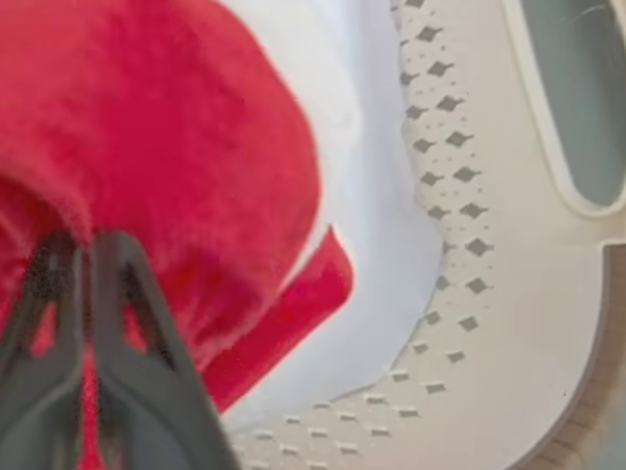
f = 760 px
From where this photo was taken, how far away is the surface at (195, 430), in centimeters? No need to be exact. Leave out the unit.
7
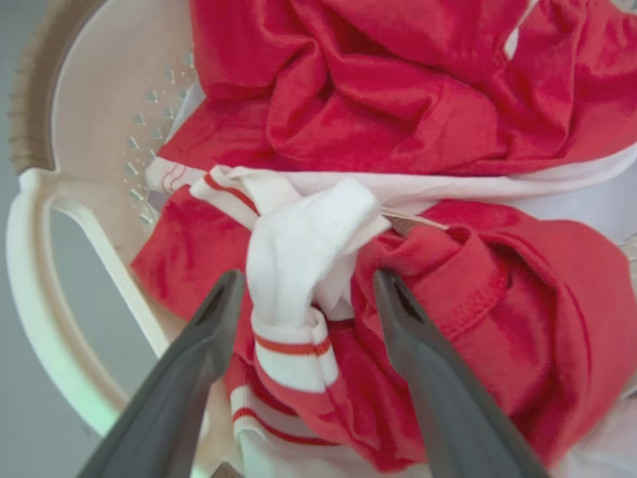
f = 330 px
From where this photo was taken, how far away is the surface at (25, 26), in centimeters? No need to be exact. Leave out the unit.
29
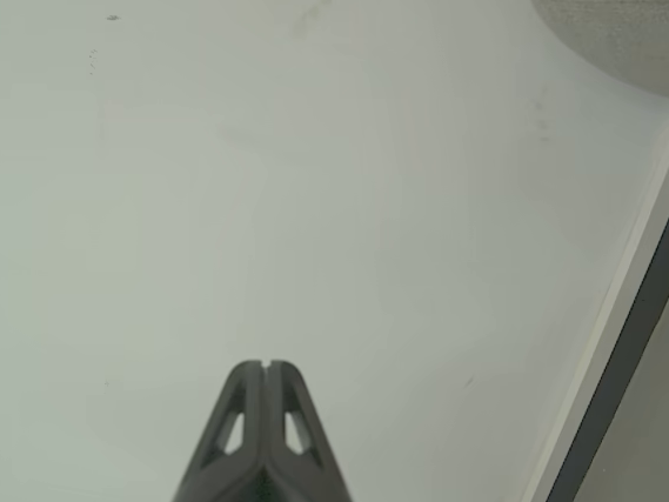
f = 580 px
From where this photo was taken, how far away is the surface at (394, 15), in centimeters? No need to be exact. Leave out the unit.
52
